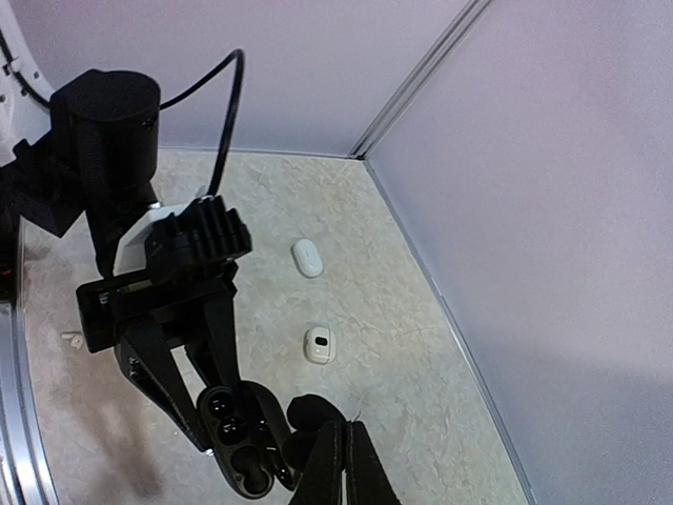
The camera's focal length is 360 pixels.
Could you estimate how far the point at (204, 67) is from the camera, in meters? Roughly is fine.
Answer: ~0.51 m
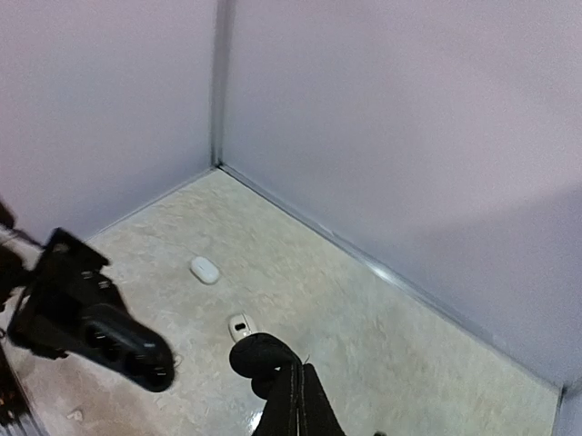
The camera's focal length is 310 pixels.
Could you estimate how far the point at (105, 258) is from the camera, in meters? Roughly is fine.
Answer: ~0.23 m
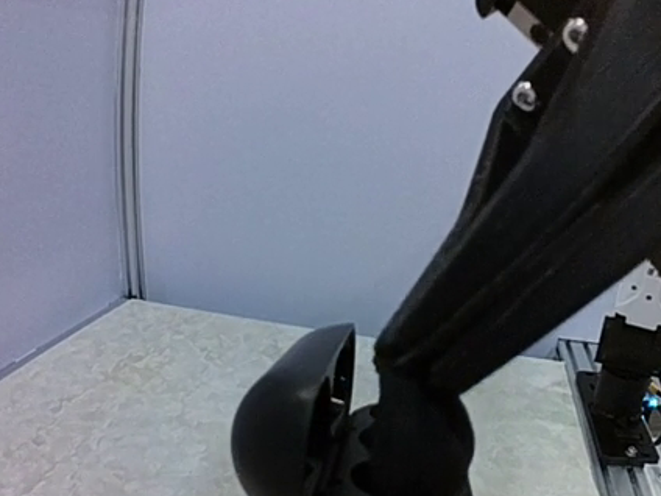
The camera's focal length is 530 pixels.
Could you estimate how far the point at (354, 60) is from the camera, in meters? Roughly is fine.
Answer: ~0.74 m
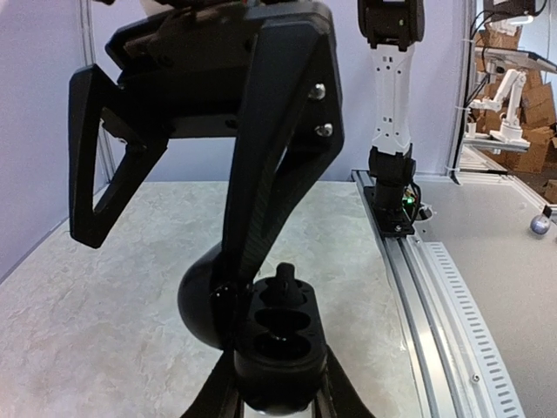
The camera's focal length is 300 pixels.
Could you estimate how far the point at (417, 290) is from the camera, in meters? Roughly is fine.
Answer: ~0.39 m
